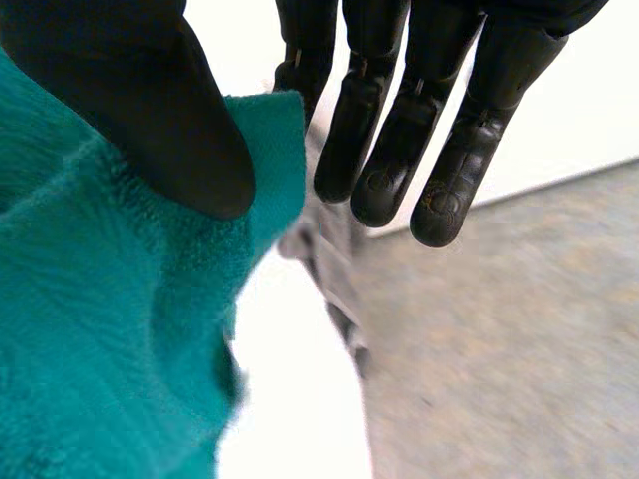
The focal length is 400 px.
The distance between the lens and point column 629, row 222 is 669 mm.
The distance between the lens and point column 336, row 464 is 426 mm.
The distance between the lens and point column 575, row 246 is 676 mm.
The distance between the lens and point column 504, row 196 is 786 mm.
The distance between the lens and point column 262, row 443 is 285 mm.
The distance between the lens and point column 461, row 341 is 642 mm.
